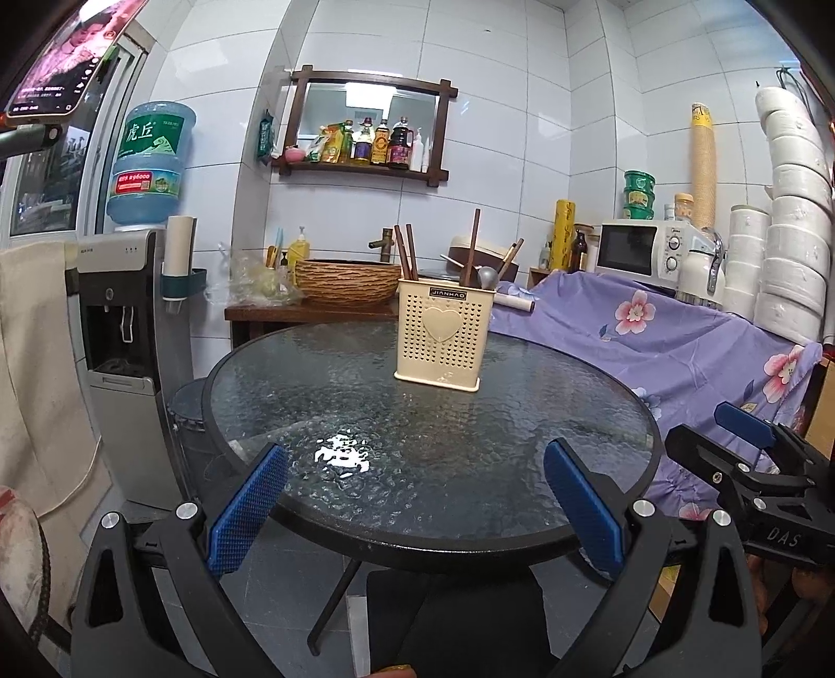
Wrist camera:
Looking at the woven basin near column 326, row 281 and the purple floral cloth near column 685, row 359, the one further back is the woven basin.
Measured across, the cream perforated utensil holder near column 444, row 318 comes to 13.3 cm.
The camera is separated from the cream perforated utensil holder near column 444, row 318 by 46.3 cm.
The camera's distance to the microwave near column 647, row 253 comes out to 89.9 cm.
